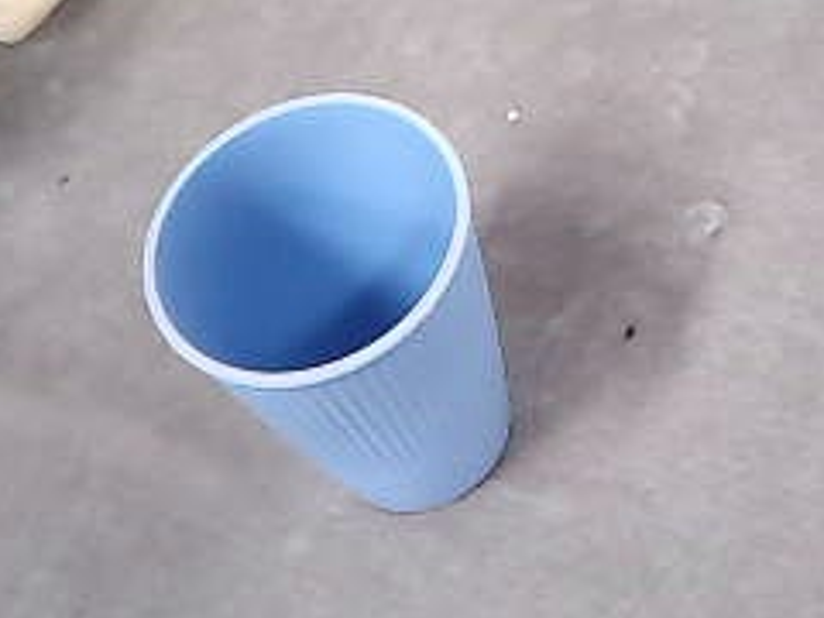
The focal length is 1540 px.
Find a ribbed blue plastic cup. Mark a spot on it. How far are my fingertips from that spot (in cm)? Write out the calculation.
Where the fingertips would meet: at (479, 475), depth ≈ 13.4 cm
Ribbed blue plastic cup: at (310, 269), depth ≈ 43.0 cm
Forward = object depth − fingertip depth = 43.0 − 13.4 = 29.6 cm
Right of the fingertips ≈ -4.7 cm
Down from the fingertips ≈ 0.0 cm
Total distance = √(forward² + right² + down²) = √(29.6² + (-4.7)² + 0.0²) = 30.0 cm
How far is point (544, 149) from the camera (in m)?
0.503
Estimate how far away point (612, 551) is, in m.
0.419
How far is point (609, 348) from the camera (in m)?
0.455
